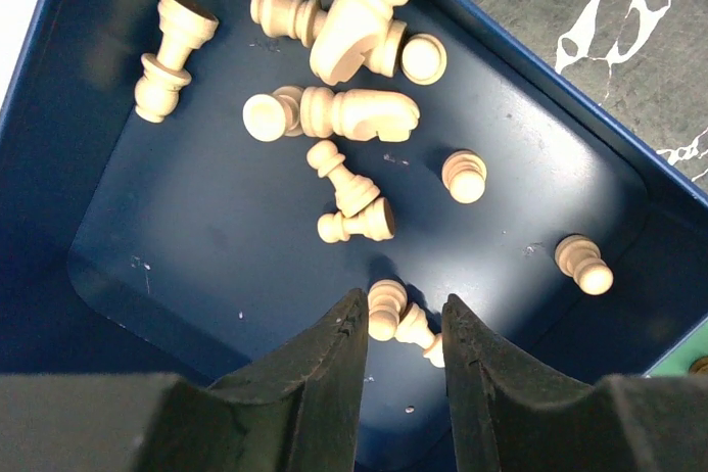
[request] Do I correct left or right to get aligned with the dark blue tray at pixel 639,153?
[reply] right
